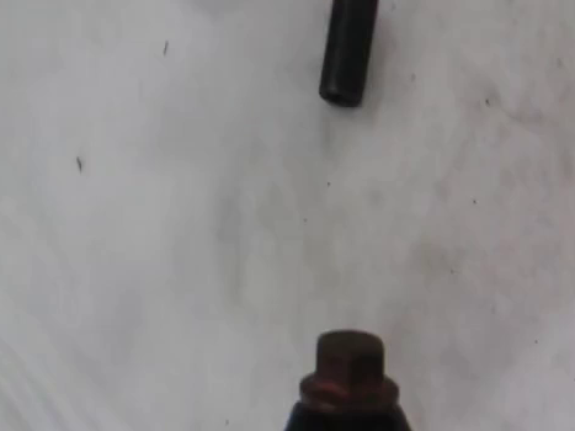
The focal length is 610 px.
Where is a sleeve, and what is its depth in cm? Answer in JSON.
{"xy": [350, 54], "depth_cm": 20.6}
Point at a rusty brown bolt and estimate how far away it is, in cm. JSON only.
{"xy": [352, 363], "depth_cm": 9.9}
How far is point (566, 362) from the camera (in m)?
0.23
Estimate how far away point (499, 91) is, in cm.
21.9
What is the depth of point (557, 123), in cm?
22.3
